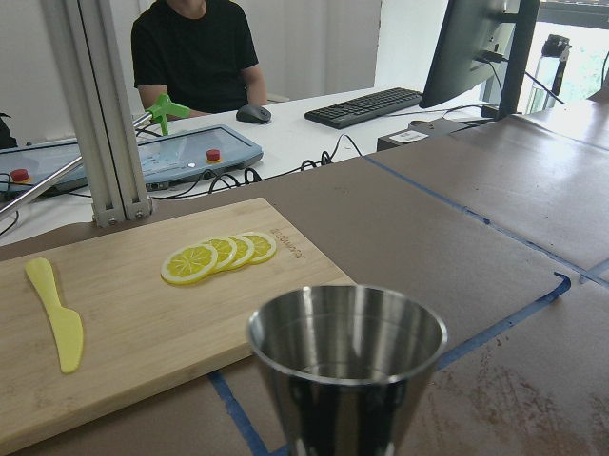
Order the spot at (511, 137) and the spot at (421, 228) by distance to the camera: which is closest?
the spot at (421, 228)
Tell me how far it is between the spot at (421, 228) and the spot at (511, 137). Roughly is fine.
about 425 mm
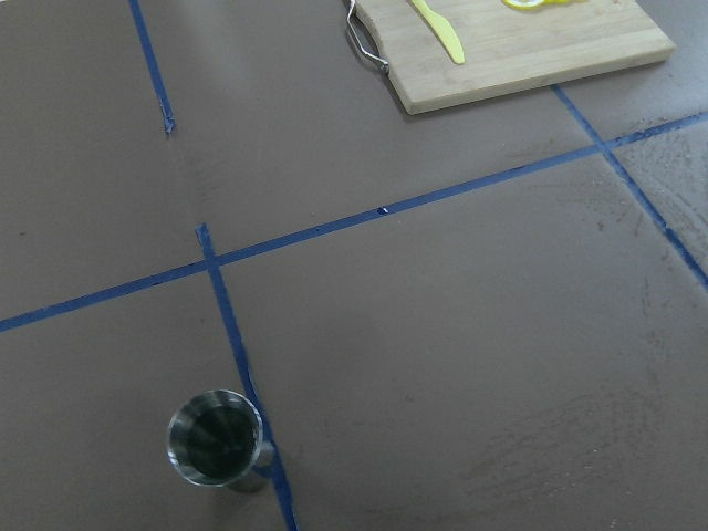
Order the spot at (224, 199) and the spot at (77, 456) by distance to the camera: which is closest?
the spot at (77, 456)
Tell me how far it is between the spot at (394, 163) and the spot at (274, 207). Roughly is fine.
about 124 mm
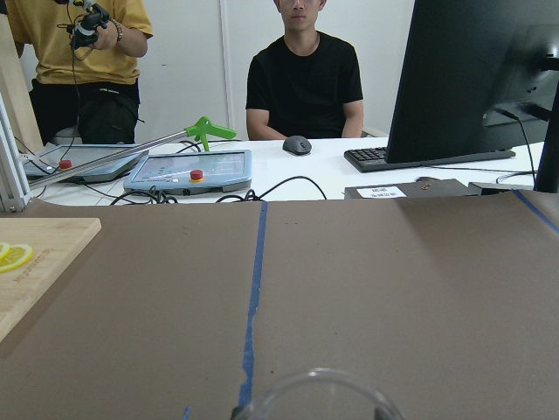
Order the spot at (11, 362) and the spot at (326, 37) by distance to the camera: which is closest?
the spot at (11, 362)
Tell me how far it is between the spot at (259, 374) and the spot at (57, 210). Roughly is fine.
about 453 mm
